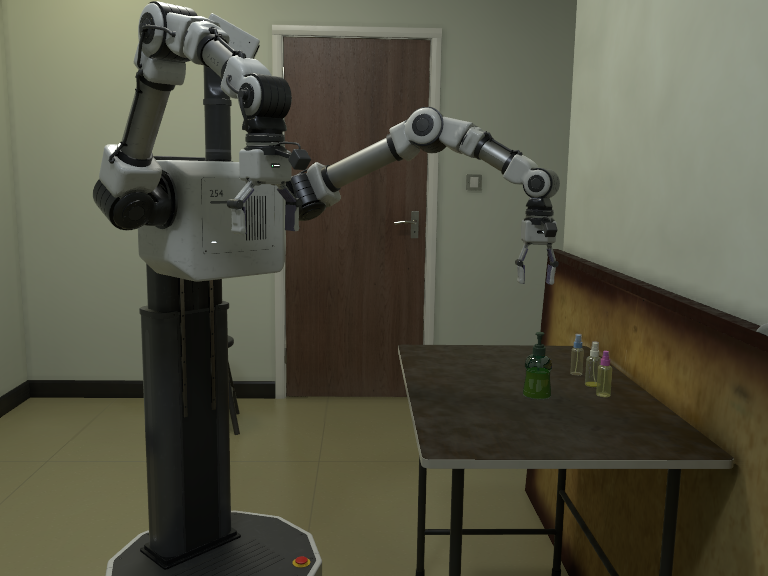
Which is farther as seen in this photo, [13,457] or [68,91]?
[68,91]

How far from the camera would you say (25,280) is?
3874mm

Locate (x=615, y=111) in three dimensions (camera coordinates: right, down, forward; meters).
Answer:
(0.720, -0.549, 2.176)

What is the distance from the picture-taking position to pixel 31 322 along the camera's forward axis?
3912mm

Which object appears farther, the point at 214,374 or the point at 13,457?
the point at 13,457

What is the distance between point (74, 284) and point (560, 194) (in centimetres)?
274.7

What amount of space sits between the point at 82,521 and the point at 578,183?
2.199 metres

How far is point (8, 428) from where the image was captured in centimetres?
348.9

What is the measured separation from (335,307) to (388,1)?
1.672 meters

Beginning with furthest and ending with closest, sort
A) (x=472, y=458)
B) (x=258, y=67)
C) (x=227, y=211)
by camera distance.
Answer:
(x=227, y=211) > (x=472, y=458) > (x=258, y=67)

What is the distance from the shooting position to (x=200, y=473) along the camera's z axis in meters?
1.870

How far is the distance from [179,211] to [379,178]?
7.853 ft

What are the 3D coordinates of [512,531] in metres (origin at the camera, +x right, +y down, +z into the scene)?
(0.408, 0.773, 2.219)

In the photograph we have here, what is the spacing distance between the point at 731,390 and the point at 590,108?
4.315 feet

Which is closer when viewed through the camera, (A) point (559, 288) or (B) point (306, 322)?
(A) point (559, 288)

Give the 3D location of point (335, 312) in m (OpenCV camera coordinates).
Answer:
(-0.275, 0.139, 3.959)

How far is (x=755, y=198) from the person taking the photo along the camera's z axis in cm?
139.8

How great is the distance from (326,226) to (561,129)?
1.396 m

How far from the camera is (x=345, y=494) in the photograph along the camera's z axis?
2824 millimetres

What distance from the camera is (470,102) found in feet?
12.451

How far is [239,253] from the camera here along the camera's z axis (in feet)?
5.384

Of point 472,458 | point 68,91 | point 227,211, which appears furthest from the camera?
point 68,91

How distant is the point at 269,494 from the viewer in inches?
110.80
